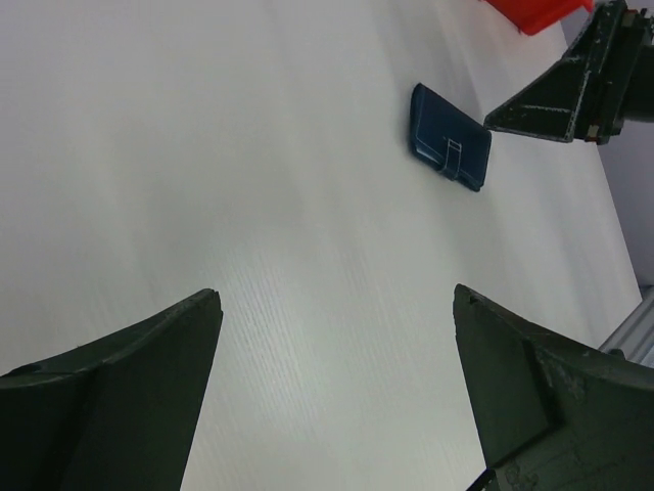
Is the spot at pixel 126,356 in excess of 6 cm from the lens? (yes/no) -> yes
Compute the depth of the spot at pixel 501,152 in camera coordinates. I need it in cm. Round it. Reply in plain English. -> Estimated at 47 cm.
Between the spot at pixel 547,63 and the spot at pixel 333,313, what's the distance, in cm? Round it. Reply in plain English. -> I'd say 51 cm.
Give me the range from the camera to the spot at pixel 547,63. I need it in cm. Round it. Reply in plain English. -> Estimated at 57 cm.
